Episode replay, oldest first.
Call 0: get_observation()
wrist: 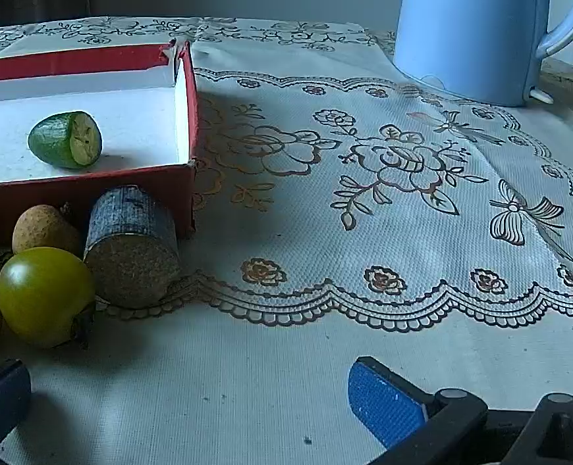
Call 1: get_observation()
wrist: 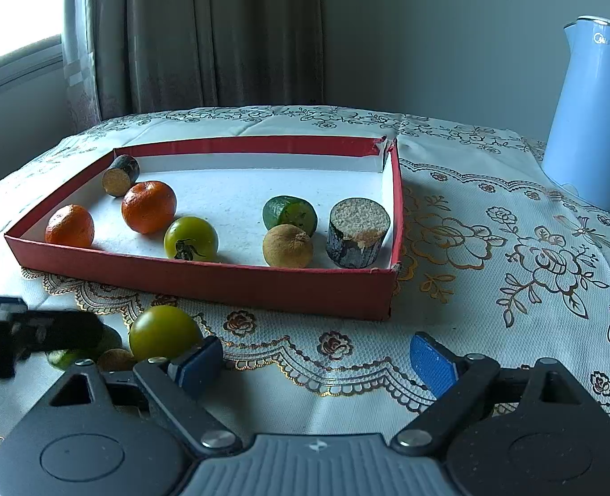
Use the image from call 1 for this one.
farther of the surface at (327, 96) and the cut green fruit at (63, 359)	the surface at (327, 96)
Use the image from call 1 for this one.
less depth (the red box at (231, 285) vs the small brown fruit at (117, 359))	the small brown fruit
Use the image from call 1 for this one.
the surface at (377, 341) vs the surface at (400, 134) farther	the surface at (400, 134)
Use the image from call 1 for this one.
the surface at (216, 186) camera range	302 millimeters
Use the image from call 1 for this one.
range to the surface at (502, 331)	159 millimeters
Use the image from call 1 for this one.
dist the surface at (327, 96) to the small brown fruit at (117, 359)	1285 millimeters
